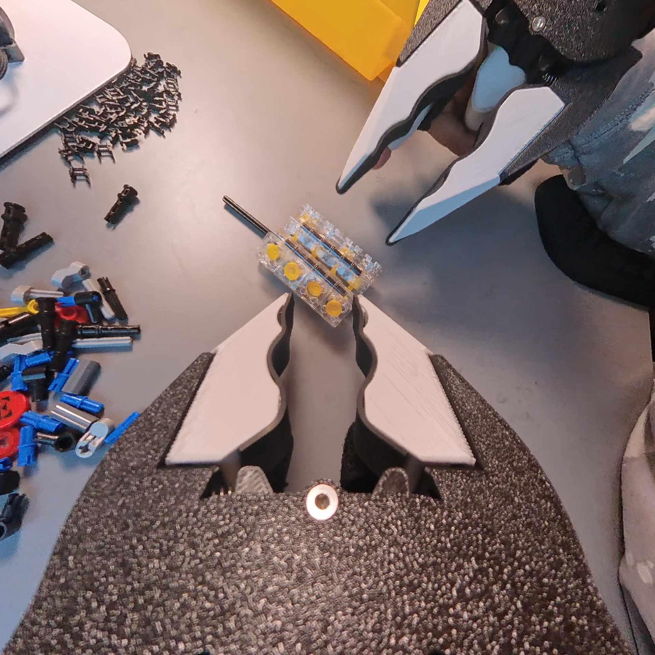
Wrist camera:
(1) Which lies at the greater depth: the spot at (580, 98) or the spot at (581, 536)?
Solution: the spot at (581, 536)
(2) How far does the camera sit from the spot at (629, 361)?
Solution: about 25.7 cm
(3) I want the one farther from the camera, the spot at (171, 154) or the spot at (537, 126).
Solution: the spot at (171, 154)
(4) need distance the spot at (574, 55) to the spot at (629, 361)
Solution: about 26.4 cm
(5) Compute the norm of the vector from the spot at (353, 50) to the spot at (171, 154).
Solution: about 19.5 cm
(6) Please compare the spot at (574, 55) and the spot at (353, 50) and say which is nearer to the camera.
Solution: the spot at (574, 55)
